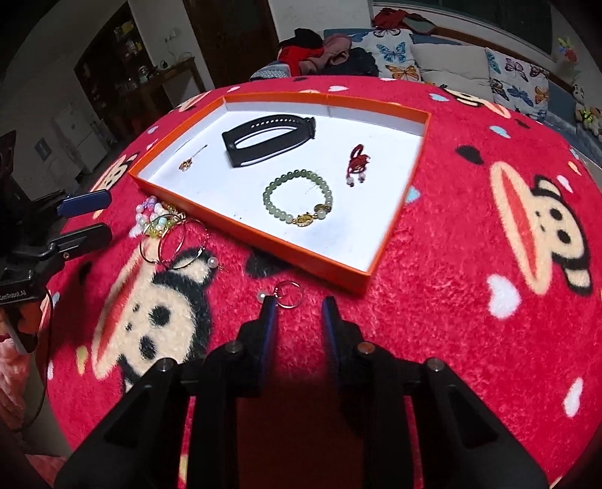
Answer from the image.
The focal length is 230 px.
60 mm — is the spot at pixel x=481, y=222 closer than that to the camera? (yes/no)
no
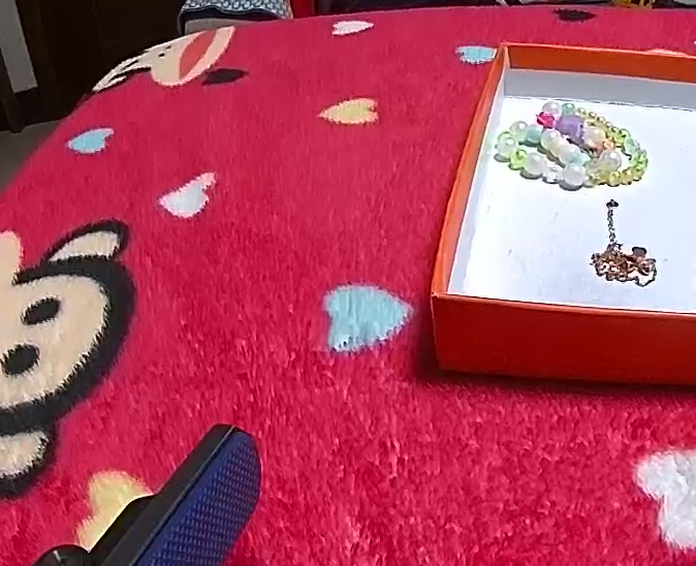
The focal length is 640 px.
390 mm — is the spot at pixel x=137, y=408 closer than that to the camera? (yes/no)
yes
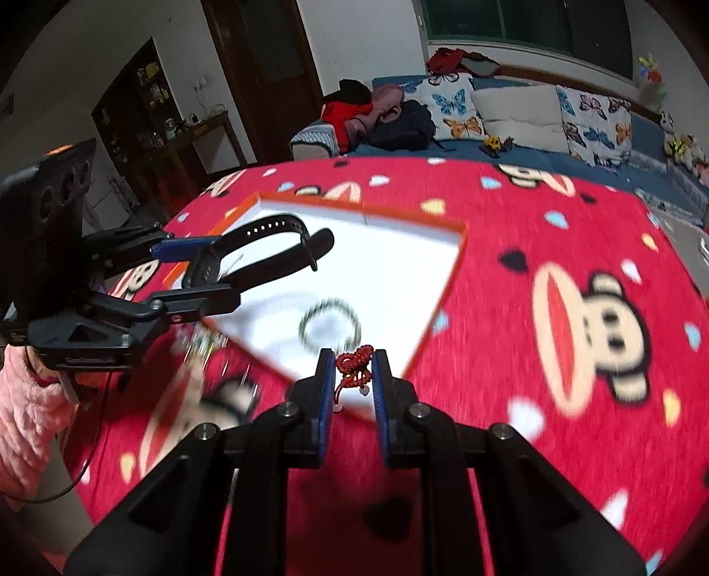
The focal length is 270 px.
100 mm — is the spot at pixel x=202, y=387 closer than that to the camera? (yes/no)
no
